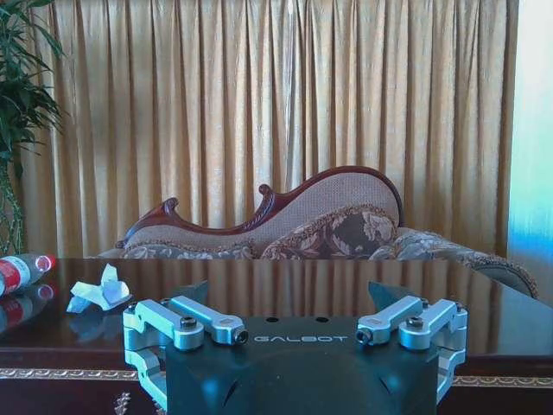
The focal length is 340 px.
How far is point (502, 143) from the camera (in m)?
2.44
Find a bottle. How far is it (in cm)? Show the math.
Location: (23, 270)
Edges: (24, 254), (28, 285)
Size in the image = sqrt((28 - 24)^2 + (285 - 254)^2) = 31 px
Actual size ≈ 5.7 cm
Distance = focal length * actual size / size in the image = 340 * 5.7 / 31 = 62.5 cm
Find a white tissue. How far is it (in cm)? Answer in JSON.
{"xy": [112, 293], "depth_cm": 51.9}
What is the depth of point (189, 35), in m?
2.44
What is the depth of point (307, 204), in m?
1.95
